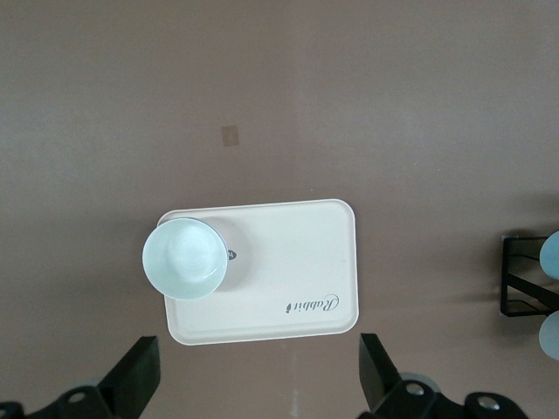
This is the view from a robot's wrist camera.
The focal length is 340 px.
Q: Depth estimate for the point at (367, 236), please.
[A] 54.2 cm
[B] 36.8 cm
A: [A]
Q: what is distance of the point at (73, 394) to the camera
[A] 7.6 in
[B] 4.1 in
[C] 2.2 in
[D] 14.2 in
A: [B]
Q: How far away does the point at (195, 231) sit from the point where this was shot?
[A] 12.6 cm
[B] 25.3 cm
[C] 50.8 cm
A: [C]
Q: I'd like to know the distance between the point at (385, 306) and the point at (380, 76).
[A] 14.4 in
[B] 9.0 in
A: [A]
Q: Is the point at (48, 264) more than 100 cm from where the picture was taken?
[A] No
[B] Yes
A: [A]
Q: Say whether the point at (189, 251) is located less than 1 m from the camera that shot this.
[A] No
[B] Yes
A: [B]
